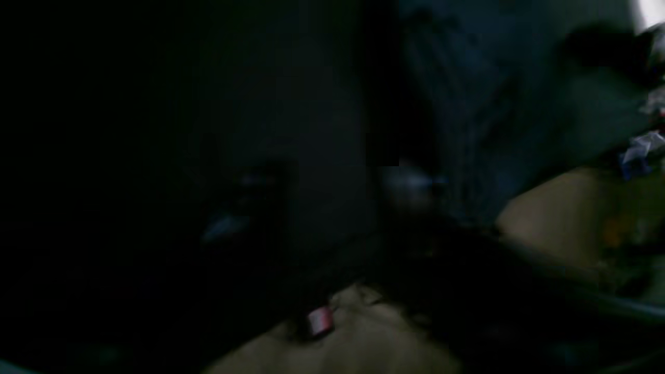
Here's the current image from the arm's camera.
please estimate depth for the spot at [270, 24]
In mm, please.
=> Around 176 mm.
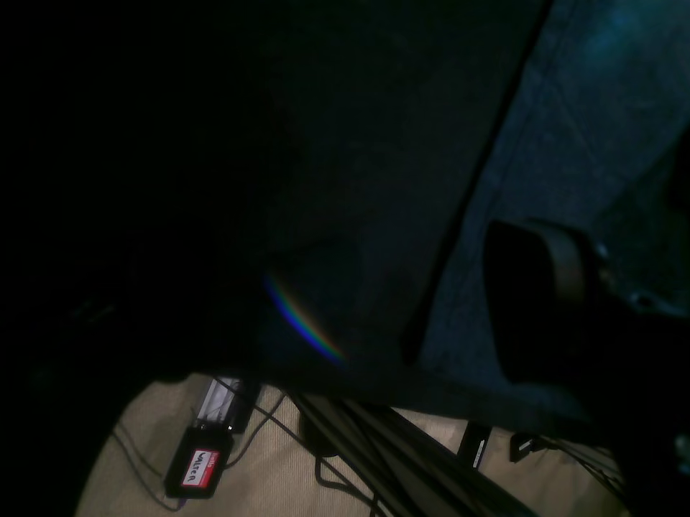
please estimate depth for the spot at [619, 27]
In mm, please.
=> Around 225 mm.
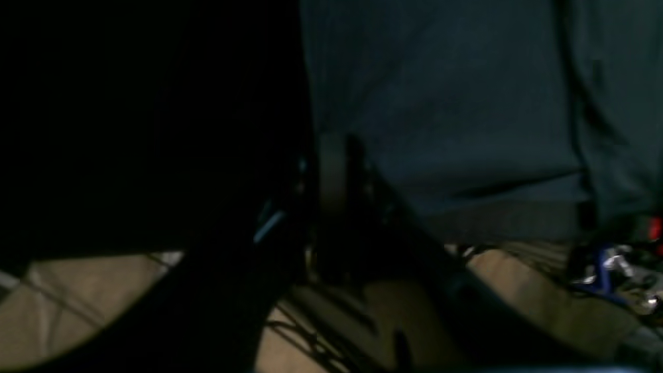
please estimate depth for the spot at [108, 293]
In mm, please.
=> Around 758 mm.
